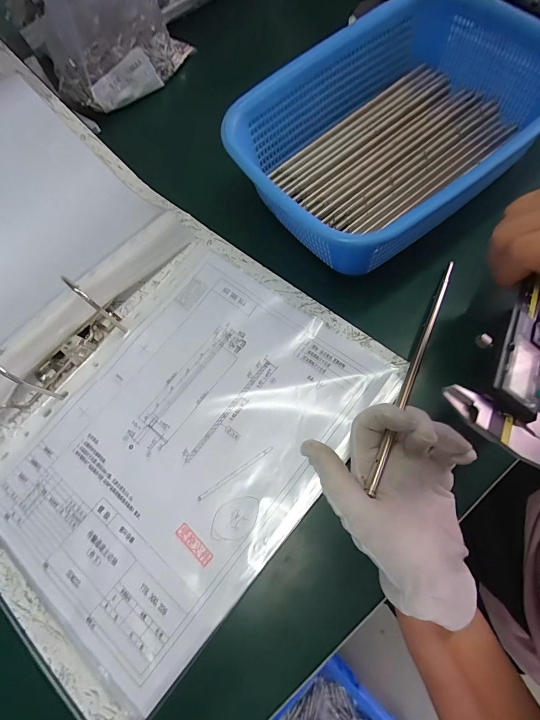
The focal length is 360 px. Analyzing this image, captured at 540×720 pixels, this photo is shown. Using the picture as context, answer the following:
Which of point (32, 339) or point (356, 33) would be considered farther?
point (356, 33)

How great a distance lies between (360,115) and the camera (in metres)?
0.391

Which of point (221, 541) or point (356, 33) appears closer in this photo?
point (221, 541)

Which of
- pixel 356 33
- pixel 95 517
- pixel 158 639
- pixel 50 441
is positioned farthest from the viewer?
pixel 356 33

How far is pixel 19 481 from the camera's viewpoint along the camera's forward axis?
307 millimetres

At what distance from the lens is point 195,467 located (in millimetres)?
289

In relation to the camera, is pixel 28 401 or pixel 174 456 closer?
pixel 174 456

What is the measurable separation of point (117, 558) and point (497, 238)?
1.141 feet

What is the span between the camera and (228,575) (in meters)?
0.251

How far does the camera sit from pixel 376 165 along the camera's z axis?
0.368 m

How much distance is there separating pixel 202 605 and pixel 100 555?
0.090 metres

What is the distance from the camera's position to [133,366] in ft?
1.084

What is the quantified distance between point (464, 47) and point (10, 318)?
0.523m

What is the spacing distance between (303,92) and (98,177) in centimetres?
22.0

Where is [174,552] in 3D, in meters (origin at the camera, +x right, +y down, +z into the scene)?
(-0.071, 0.147, 0.265)

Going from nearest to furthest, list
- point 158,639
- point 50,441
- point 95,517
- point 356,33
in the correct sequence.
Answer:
point 158,639 < point 95,517 < point 50,441 < point 356,33

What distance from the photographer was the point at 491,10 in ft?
1.085

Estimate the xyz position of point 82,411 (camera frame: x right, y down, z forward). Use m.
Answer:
(-0.163, 0.048, 0.322)

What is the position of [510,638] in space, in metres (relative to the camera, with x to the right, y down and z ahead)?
(0.242, 0.281, 0.321)

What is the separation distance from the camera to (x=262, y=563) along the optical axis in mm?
249

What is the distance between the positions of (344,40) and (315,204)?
0.156 metres

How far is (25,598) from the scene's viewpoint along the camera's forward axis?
0.896 feet

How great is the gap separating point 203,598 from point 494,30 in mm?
542
